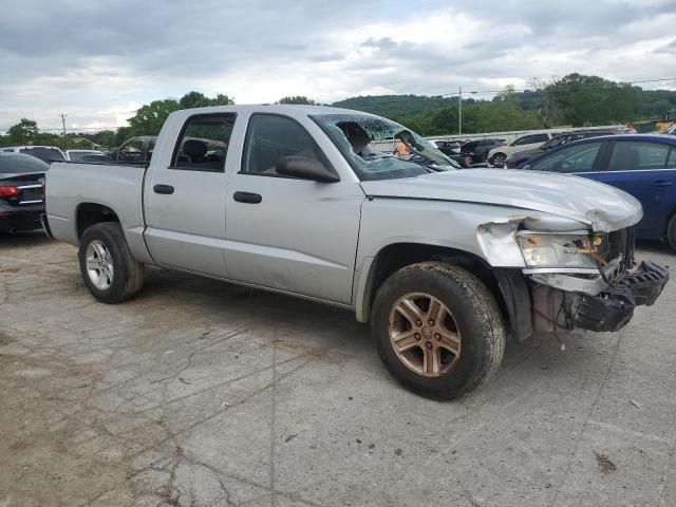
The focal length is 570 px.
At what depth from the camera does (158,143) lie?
16.6 feet

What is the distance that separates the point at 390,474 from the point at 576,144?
21.1 feet

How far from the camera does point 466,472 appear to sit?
274 centimetres

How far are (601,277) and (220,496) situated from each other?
7.70ft

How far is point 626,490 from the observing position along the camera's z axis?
8.41 ft

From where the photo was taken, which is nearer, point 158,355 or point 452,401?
point 452,401

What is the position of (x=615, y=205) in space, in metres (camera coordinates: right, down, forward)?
(1.76, -0.30, 3.59)

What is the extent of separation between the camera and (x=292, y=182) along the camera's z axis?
4035mm

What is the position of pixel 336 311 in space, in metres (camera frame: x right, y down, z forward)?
(-0.01, 0.53, 5.26)

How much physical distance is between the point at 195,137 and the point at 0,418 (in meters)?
2.65

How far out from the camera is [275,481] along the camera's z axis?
270 centimetres

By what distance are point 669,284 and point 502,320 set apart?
11.3 feet

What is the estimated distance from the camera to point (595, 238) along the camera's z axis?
3.37 m

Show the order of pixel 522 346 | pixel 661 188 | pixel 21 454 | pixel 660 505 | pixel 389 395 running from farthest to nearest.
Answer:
pixel 661 188 → pixel 522 346 → pixel 389 395 → pixel 21 454 → pixel 660 505

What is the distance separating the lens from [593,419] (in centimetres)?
320

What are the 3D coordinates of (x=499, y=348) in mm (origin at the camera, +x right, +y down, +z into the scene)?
(919, 540, 3232)

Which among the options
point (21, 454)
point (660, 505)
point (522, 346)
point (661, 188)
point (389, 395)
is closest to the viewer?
point (660, 505)

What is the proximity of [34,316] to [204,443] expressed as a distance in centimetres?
318

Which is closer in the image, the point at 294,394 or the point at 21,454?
the point at 21,454

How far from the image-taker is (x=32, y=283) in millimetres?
6637

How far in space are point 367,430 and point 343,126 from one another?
2222 mm

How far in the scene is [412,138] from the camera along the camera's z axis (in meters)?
4.73

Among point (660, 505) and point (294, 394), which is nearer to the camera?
point (660, 505)
